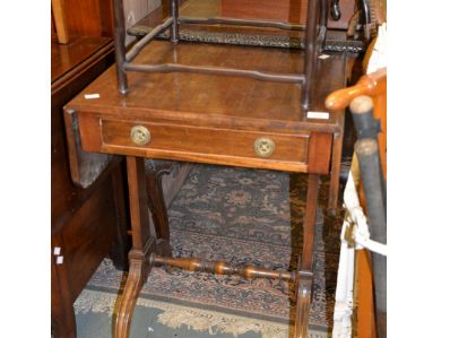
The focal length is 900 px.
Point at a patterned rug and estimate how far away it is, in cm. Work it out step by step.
Location: (236, 239)
Edge pixels: (78, 297), (338, 232)
Apparent size = √((338 − 78)² + (297 − 232)²) = 268 px
Real size ≈ 84.5 cm
Depth = focal length × real size / apparent size = 900 × 84.5 / 268 = 283.8 cm
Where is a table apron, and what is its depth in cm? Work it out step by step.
Location: (208, 145)
Edge pixels: (79, 131), (330, 156)
Apparent size = √((330 − 79)² + (156 − 131)²) = 252 px
Real size ≈ 53.6 cm
Depth = focal length × real size / apparent size = 900 × 53.6 / 252 = 191.4 cm
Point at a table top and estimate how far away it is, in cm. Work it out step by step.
Location: (219, 91)
Edge pixels: (75, 97), (344, 86)
Apparent size = √((344 − 75)² + (97 − 86)²) = 269 px
Real size ≈ 58.1 cm
Depth = focal length × real size / apparent size = 900 × 58.1 / 269 = 194.4 cm
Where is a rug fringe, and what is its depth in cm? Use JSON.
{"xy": [204, 321], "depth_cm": 250.0}
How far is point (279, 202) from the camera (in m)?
3.127
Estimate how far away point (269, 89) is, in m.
1.958
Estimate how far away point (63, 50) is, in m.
2.242
